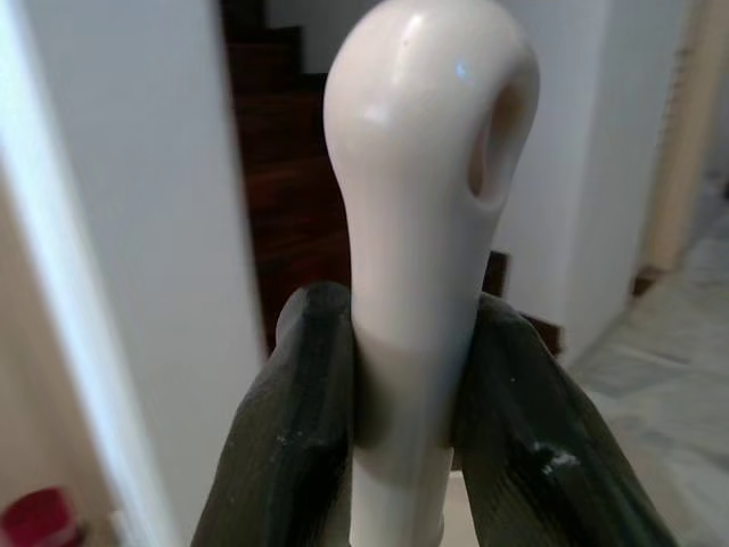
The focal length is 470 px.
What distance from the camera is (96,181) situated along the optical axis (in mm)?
361

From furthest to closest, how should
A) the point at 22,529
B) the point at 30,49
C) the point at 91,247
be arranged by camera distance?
the point at 22,529 → the point at 91,247 → the point at 30,49

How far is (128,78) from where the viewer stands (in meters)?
0.354

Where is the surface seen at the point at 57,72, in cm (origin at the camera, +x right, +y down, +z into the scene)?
(-21.7, -13.7, 32.3)

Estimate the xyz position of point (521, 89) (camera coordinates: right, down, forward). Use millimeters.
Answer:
(20, -24, 61)

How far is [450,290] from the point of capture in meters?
0.065

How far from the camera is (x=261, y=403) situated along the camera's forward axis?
0.200 feet

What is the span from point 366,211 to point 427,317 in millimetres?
17

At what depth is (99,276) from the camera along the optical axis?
384 mm

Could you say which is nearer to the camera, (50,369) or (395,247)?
(395,247)

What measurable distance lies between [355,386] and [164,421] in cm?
45.6

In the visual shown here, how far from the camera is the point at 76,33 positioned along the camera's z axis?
0.324m

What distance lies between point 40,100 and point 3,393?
67.9 cm

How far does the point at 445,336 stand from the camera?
69 millimetres

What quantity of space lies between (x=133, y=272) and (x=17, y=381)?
0.577 m

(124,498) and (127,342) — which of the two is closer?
(127,342)

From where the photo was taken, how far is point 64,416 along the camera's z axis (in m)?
0.841

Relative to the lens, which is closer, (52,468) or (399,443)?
(399,443)

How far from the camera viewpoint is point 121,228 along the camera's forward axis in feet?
1.260

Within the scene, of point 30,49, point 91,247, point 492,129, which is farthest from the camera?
point 91,247

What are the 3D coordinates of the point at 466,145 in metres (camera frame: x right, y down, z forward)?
(0.012, -0.015, 0.057)

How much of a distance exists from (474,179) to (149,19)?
387mm
